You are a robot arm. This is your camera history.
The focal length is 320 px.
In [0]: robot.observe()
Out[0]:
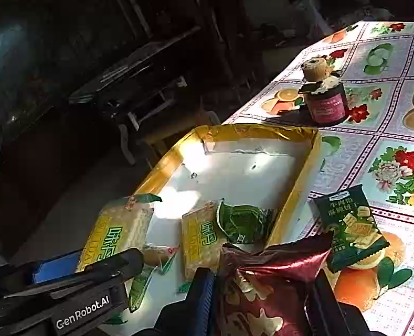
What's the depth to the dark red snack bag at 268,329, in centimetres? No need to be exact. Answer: 9 centimeters
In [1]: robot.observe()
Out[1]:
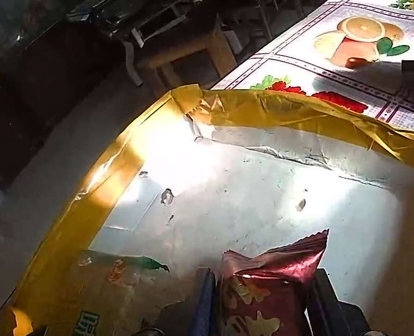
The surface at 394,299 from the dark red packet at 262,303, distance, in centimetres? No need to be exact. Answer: 7 centimeters
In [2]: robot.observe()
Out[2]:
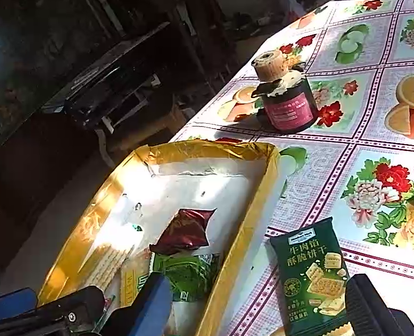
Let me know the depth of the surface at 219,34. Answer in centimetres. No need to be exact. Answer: 162 centimeters
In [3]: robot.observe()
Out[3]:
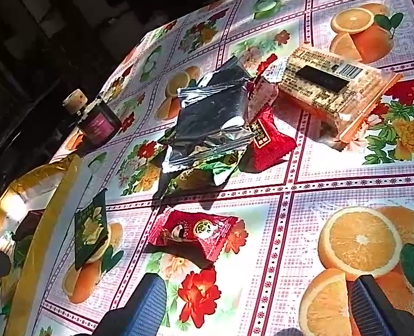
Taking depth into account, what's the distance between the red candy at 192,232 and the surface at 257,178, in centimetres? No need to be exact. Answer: 6 centimeters
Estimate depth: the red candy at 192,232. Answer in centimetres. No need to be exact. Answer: 21 centimeters
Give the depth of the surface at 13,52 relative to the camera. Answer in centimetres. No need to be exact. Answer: 303 centimeters
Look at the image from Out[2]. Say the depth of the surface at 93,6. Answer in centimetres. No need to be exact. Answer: 297 centimeters
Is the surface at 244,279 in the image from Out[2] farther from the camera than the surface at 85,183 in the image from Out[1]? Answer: Yes
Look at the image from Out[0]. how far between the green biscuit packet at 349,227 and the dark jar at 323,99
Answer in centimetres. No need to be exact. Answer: 20 centimeters
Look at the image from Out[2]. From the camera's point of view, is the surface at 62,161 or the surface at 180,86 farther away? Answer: The surface at 62,161
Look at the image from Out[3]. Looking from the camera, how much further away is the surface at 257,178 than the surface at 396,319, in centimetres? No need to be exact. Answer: 16 centimeters
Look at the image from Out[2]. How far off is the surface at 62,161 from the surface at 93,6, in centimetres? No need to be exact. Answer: 164 centimeters
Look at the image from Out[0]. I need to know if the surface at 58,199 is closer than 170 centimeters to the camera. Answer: No
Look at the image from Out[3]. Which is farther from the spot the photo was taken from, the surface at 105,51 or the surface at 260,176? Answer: The surface at 105,51
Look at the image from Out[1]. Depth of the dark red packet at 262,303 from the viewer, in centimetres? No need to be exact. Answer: 10 centimeters
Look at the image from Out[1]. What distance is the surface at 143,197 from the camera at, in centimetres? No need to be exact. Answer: 20 centimeters
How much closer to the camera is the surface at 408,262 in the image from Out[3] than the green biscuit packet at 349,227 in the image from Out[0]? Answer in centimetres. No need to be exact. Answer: 13 centimeters
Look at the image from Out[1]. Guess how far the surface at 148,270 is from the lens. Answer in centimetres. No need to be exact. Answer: 15 centimeters
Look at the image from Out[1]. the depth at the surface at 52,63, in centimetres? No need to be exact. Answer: 243 centimeters
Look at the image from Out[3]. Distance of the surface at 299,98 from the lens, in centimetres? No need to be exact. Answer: 25 centimeters
